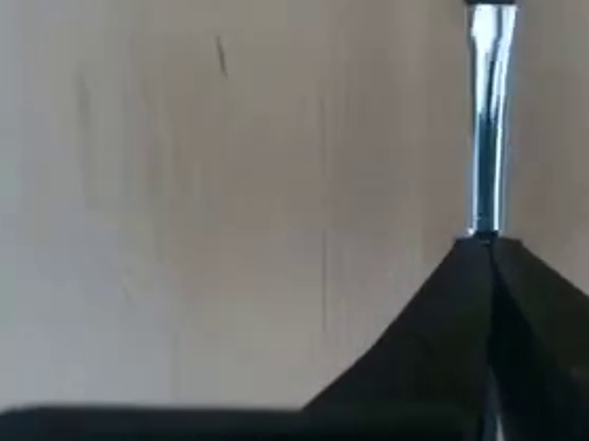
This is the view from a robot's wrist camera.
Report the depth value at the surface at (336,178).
Its depth is about 11.6 cm.
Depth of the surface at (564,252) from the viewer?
Estimated at 11.4 cm.
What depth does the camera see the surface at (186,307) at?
Close to 12.7 cm.
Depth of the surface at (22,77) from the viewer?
Depth: 11.8 cm.
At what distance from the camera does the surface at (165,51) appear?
Somewhere near 11.3 cm.
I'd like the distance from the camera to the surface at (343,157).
The camera is 11.4 cm from the surface at (343,157).
